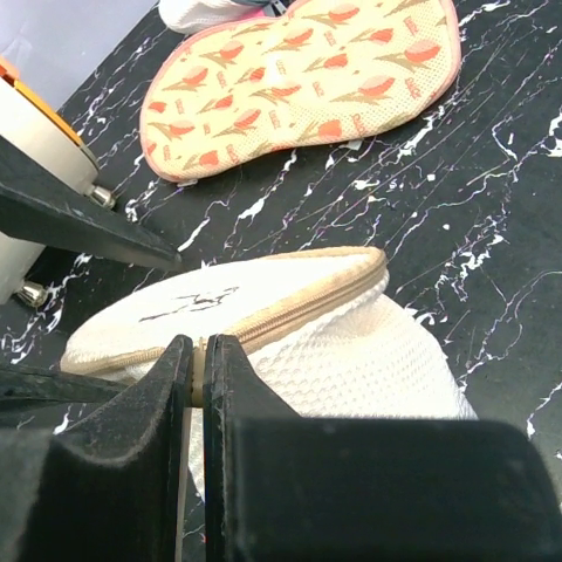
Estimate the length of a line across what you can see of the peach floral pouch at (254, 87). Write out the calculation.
Actual size ~ 31.3 cm
Edge pixels: (141, 116), (458, 36)
Size in pixels = sqrt((458 - 141)**2 + (116 - 36)**2) = 327 px
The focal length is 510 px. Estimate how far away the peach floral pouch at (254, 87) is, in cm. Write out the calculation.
Depth = focal length * actual size / size in pixels = 510 * 31.3 / 327 = 48.8 cm
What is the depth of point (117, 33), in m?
0.709
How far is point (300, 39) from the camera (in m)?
0.494
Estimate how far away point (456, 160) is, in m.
0.404
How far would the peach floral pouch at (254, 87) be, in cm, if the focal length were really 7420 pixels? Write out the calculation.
Depth = focal length * actual size / size in pixels = 7420 * 31.3 / 327 = 710.2 cm
